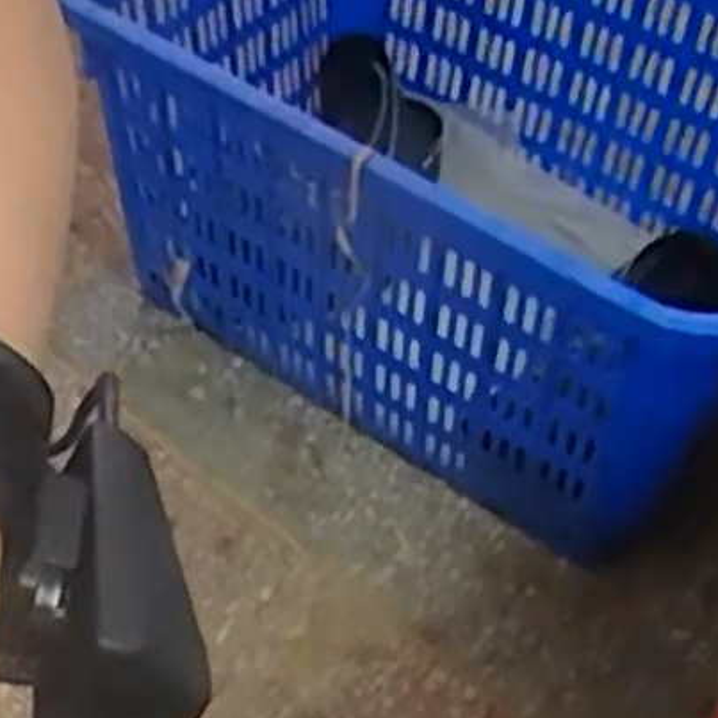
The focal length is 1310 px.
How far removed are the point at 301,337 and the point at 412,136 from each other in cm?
35.2

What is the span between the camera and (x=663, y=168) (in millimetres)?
1269

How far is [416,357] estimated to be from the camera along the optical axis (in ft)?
3.48

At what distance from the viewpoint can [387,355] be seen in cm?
108.8

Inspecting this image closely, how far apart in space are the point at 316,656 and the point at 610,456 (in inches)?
11.81

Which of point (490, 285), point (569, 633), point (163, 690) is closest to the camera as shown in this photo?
point (163, 690)

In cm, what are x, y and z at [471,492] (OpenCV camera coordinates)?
(9.9, 11.9, 115.8)

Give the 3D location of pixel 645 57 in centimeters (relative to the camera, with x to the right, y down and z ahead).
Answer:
(25.8, -26.9, 122.3)

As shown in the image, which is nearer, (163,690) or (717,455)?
(163,690)

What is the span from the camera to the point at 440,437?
1.10 meters

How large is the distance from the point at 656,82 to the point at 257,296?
411mm

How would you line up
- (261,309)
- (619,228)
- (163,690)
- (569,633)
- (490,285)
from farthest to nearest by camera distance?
(619,228)
(261,309)
(569,633)
(490,285)
(163,690)

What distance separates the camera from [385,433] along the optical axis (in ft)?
3.79

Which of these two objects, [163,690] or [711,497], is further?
[711,497]

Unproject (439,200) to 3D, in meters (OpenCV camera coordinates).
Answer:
(0.056, -0.110, 0.937)

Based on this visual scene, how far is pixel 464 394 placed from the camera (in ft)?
3.45

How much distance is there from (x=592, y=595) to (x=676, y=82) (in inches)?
18.77

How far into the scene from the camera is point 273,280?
3.736ft

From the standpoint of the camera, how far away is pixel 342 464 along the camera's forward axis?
119.5 cm

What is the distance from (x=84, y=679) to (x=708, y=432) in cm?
105.6

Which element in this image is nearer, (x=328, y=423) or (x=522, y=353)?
(x=522, y=353)

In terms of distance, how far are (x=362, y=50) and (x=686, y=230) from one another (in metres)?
0.38

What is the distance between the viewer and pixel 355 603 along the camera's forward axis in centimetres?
112.1
